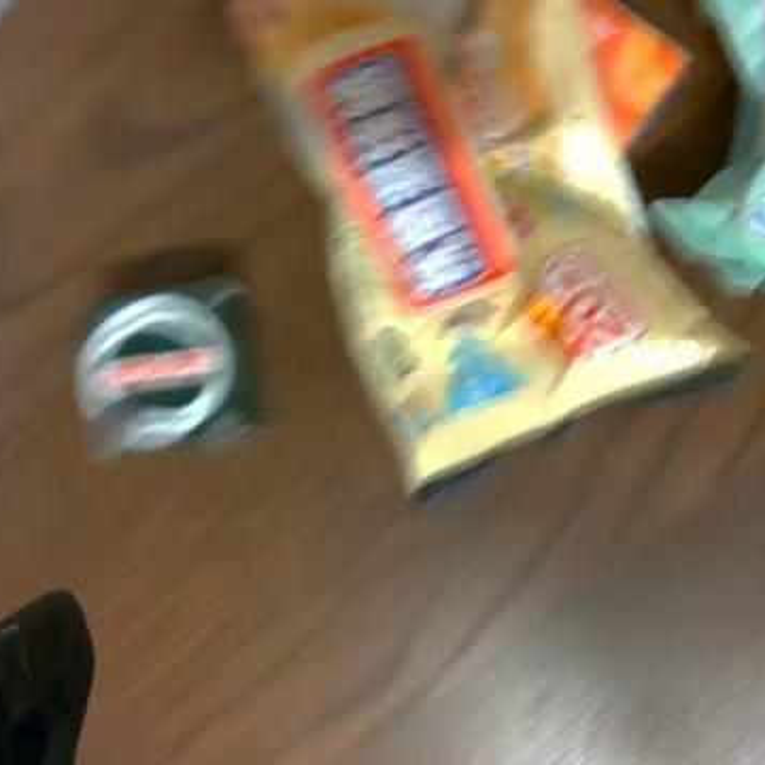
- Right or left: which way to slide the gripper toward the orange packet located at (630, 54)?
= right
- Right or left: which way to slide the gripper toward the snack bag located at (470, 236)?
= right
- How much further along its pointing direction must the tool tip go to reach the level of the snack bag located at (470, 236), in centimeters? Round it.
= 16
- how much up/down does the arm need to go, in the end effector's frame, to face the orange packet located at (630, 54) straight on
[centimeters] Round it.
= up: 8
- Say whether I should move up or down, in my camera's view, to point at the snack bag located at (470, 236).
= up
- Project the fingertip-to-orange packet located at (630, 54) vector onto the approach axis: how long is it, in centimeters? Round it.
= 20
